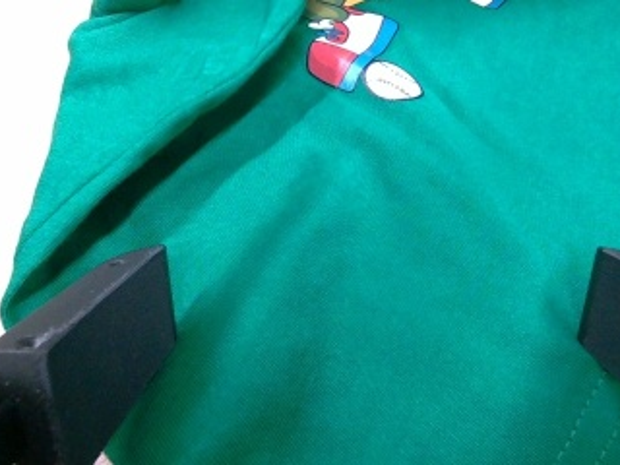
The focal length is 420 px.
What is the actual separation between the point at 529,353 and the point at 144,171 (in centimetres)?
9.6

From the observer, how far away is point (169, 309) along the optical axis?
0.272 ft

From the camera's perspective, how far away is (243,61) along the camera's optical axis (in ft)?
0.381

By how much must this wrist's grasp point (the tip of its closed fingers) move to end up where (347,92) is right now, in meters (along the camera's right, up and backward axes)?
(-0.007, 0.046, -0.004)

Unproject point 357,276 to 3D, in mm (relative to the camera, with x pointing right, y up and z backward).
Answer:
(10, -9, -90)

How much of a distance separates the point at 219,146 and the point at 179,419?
0.063 metres

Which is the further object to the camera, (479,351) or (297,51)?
(297,51)

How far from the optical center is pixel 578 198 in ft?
0.315

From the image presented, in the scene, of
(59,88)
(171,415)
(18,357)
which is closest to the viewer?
(18,357)

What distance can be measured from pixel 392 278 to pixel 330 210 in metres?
0.021

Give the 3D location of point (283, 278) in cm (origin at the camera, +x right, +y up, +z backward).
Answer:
(-0.5, -1.0, -8.9)

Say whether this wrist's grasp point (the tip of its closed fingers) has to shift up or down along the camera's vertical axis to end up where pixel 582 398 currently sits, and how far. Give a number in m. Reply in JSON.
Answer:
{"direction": "down", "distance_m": 0.026}

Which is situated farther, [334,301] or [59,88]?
[59,88]

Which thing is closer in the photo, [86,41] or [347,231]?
[347,231]

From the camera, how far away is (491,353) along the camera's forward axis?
87 mm

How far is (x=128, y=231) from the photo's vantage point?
97mm

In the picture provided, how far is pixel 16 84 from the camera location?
140mm

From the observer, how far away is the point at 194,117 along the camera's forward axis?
10.8 cm

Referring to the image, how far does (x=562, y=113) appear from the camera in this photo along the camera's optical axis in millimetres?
106

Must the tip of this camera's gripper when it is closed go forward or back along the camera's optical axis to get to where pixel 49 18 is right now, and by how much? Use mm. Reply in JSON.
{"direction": "forward", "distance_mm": 42}

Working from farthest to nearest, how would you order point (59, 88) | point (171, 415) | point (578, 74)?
point (59, 88) → point (578, 74) → point (171, 415)

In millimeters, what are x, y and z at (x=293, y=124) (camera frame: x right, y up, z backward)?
(-4, 28, -111)

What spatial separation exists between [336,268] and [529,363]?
0.045 meters

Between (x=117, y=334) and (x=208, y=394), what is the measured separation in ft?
0.066

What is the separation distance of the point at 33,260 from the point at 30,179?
1.81 inches

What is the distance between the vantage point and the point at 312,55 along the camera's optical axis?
4.81 inches

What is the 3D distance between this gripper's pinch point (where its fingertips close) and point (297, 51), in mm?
65
